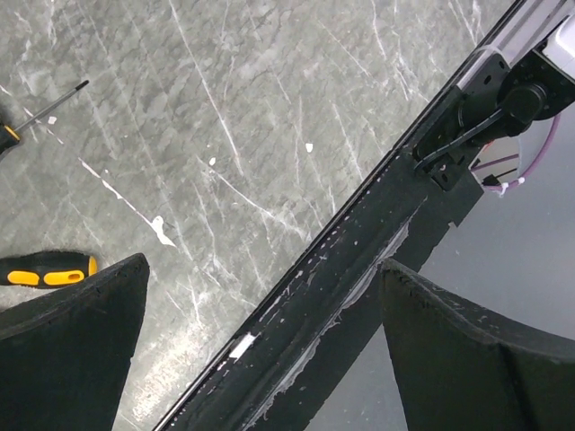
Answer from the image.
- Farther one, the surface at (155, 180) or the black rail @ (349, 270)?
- the black rail @ (349, 270)
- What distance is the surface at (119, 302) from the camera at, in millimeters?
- about 119 mm
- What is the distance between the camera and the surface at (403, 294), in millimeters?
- about 120 mm
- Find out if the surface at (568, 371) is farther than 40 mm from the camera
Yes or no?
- yes
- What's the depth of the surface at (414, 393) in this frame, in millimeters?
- about 110 mm
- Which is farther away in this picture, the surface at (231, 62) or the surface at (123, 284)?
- the surface at (231, 62)
